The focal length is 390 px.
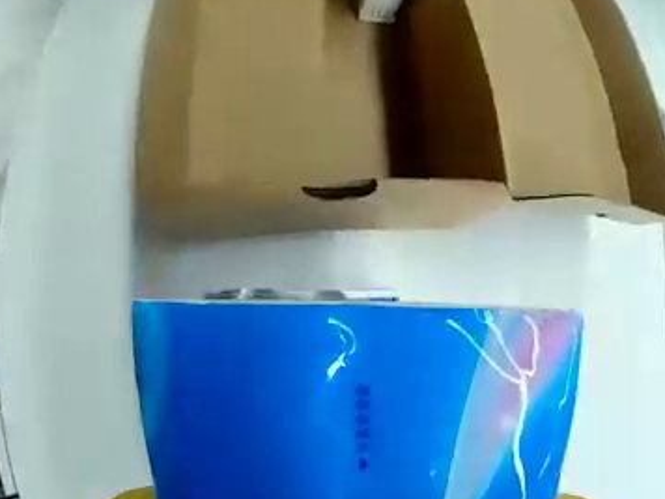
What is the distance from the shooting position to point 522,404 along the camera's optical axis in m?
0.062

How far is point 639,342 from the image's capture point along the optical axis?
0.271 metres

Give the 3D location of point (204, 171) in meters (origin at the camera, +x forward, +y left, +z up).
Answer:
(0.228, 0.077, 0.049)

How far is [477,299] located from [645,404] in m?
0.228

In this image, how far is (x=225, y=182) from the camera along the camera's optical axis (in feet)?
0.750

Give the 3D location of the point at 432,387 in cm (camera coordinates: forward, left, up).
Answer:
(6.3, -1.7, -2.3)

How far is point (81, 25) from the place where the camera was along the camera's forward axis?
0.234 metres

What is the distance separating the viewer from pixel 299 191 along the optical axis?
0.486 ft

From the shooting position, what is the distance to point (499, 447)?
2.36 inches

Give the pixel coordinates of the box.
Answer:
(256, 85)

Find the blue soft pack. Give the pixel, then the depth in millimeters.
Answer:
(350, 496), 58 millimeters

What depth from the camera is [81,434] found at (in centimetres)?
19.4

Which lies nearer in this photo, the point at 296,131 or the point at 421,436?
the point at 421,436

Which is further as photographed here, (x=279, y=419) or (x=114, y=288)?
(x=114, y=288)

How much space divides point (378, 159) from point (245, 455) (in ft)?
0.693

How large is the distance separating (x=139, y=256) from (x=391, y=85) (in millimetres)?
198

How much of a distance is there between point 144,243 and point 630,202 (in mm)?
326

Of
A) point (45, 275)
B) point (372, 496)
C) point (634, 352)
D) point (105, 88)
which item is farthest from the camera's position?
point (634, 352)

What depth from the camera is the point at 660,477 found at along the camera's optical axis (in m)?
0.262
